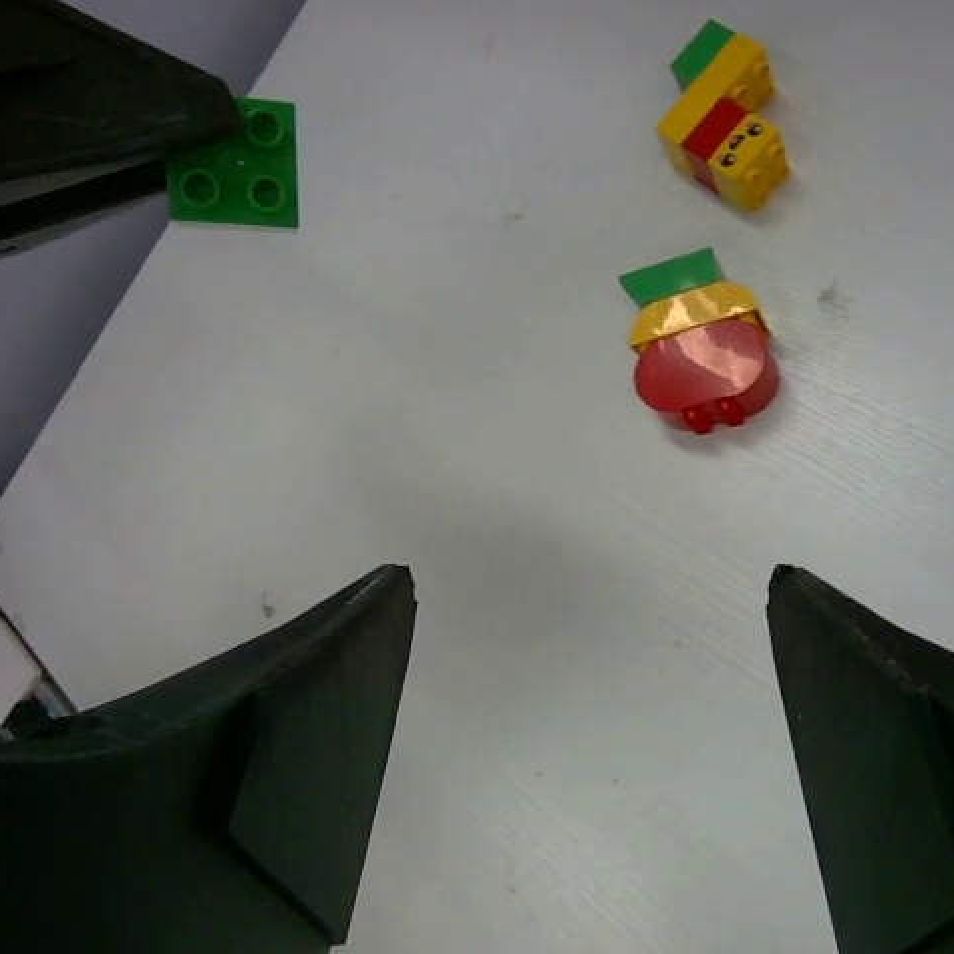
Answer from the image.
Question: Name the side of the green lego at <239, 179> where the green brick at <698, 269> isn't, left or right.
Answer: left

Question: If we keep only the pixel columns to the left of the green lego at <239, 179>'s center, is the green brick at <698, 269>'s center kept?
Answer: no

Question: If a fog effect that thickens with distance were added to this image, which of the green lego at <239, 179> or the green brick at <698, 269> would stay more clearly visible?
Answer: the green lego

